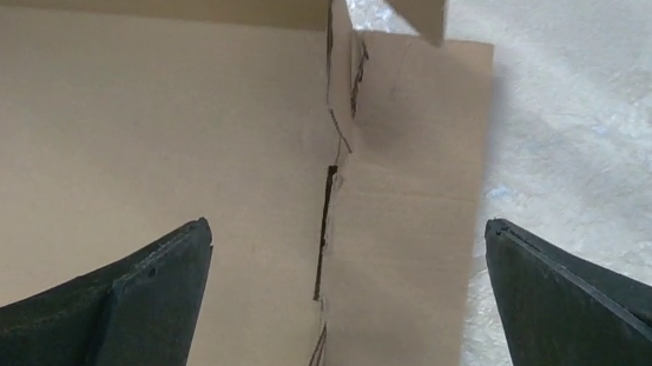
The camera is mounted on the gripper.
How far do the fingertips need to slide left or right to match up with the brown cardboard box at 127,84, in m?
left by 0.110 m
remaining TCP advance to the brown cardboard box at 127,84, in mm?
approximately 105 mm
